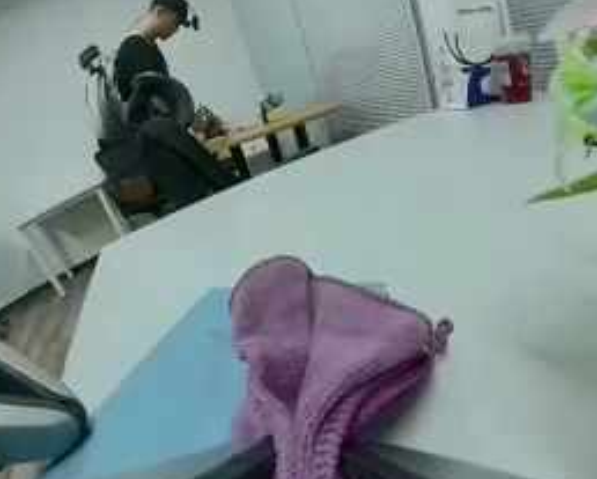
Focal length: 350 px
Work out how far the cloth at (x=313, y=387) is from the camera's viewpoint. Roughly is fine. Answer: 11 cm
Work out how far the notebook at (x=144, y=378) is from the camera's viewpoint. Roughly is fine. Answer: 20 cm
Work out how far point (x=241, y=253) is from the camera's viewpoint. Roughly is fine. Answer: 35 cm
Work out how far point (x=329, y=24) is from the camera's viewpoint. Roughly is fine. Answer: 220 cm
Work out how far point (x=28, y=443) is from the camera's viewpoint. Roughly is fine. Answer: 13 cm
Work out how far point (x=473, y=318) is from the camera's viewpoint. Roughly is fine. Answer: 17 cm
